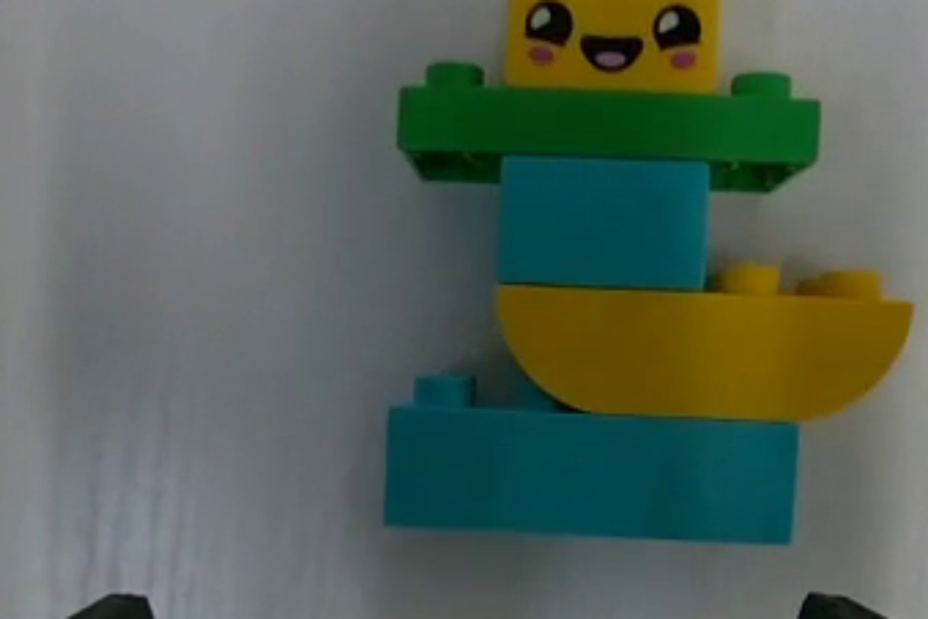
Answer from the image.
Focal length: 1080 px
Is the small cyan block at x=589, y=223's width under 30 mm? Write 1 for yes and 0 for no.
1
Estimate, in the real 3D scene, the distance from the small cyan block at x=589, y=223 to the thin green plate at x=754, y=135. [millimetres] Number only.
28
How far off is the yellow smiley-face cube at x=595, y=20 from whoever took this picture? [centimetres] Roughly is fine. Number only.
16
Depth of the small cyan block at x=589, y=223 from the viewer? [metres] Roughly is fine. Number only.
0.16
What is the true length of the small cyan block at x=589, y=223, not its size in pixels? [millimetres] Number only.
31
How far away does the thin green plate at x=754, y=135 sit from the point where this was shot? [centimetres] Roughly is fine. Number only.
16
